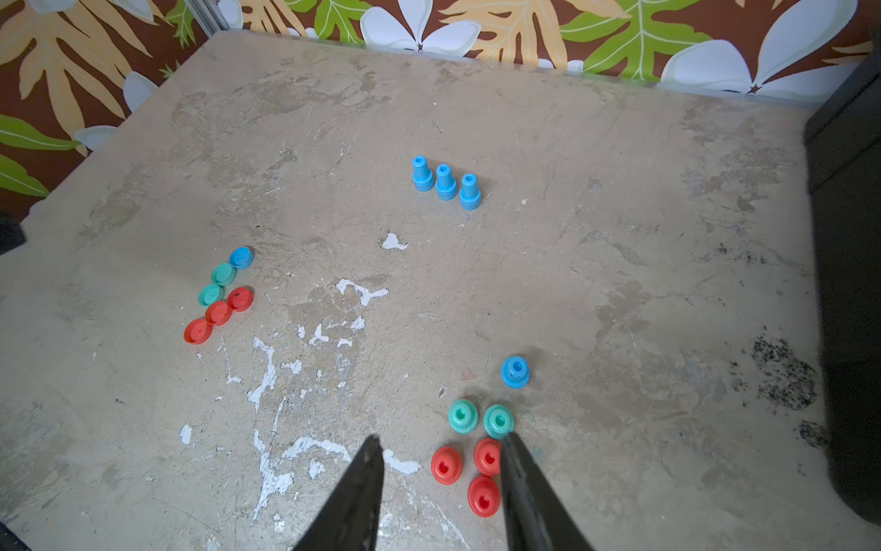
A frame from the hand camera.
> What is the current distance between the fingertips and the round teal plastic cap at (463,412)?
17.4 centimeters from the fingertips.
> Robot, how far forward along the tool axis is the round red plastic cap at (484,496) from your fingertips?
Around 7.6 centimeters to go.
> How should I move — left/right, up/down — so the gripper aims at the round red plastic cap at (484,496)?
Translate 3.3 centimeters right and 15.5 centimeters down.
